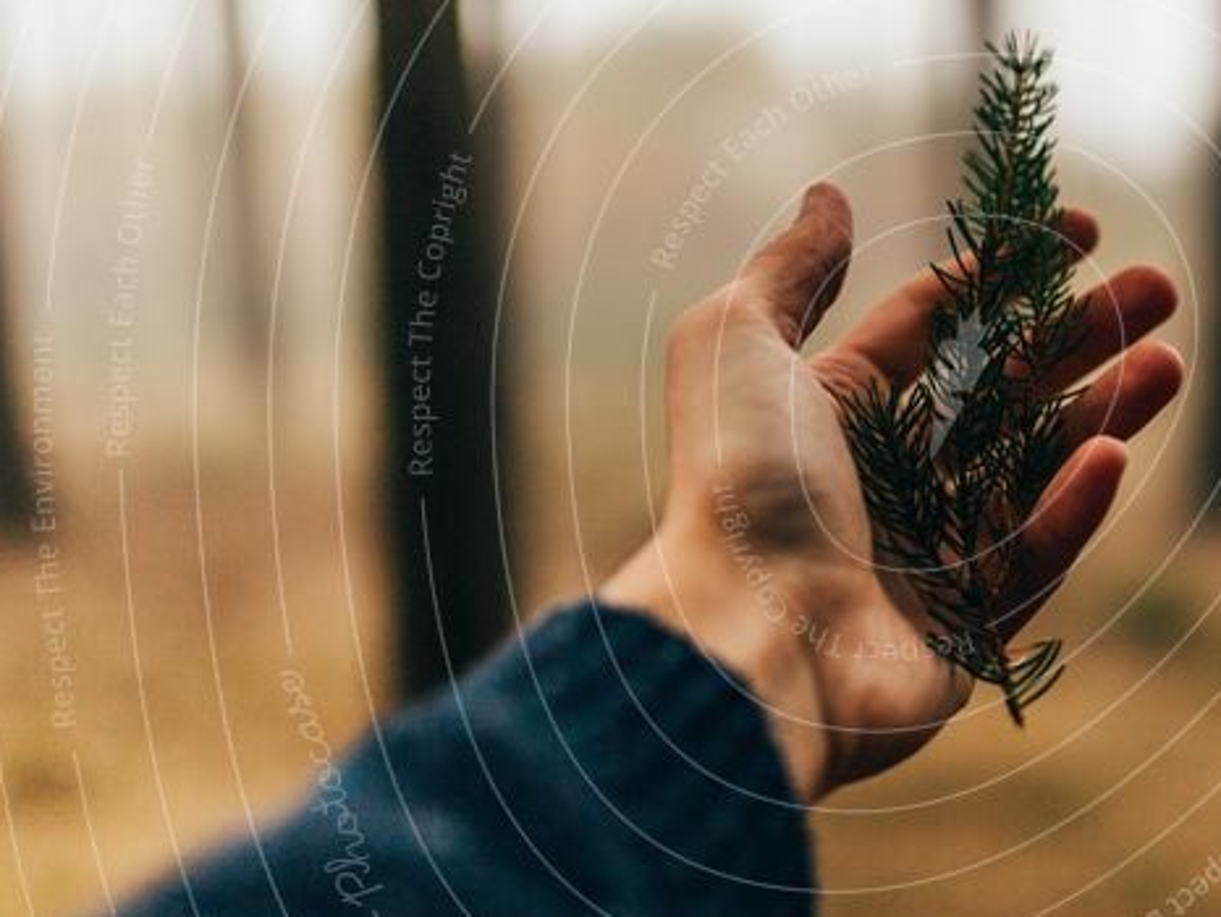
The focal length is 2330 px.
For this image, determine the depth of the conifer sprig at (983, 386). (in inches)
22.6 inches
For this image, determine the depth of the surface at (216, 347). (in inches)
22.9 inches
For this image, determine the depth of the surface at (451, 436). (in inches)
23.1 inches
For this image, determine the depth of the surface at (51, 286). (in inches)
23.0 inches
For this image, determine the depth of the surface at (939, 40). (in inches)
22.9 inches
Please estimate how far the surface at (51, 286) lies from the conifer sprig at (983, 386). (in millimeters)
235 millimeters
